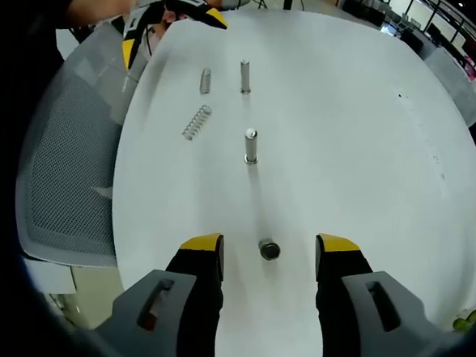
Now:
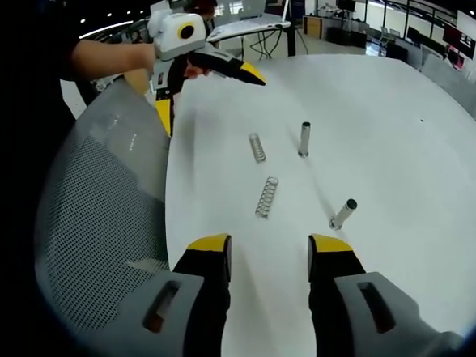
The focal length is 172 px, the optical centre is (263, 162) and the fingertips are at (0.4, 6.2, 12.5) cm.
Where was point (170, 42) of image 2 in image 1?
out of view
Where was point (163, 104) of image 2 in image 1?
[128, 43]
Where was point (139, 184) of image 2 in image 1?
[109, 114]
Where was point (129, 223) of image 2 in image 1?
[95, 150]
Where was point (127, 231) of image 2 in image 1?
[94, 158]
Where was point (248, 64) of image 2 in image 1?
[217, 9]
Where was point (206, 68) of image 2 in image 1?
[180, 12]
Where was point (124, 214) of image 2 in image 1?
[93, 142]
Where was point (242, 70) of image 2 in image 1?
[207, 15]
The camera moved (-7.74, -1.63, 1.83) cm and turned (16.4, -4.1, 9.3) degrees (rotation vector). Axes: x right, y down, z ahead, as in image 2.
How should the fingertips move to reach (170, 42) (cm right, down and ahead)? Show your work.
Match in image 1: out of view, so can't triangulate
Estimated depth ≈ 16.7 cm
Right of the camera ≈ -12.9 cm
Down from the camera ≈ -16.5 cm
From the fingertips = (right, down, depth) - fingertips = (-12.9, -16.5, 16.7) - (0.4, 6.2, 12.5) = (-13.3, -22.7, 4.2) cm
Would closing now pinch that exact spot? no
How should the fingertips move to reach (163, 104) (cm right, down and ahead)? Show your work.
Match in image 1: (128, 43)
Lens distortion: too large to triangulate
Estimated depth ≈ 17.2 cm
Right of the camera ≈ -12.1 cm
Down from the camera ≈ -6.9 cm
From the fingertips = (right, down, depth) - fingertips = (-12.1, -6.9, 17.2) - (0.4, 6.2, 12.5) = (-12.5, -13.1, 4.7) cm
Would closing now pinch that exact spot? no
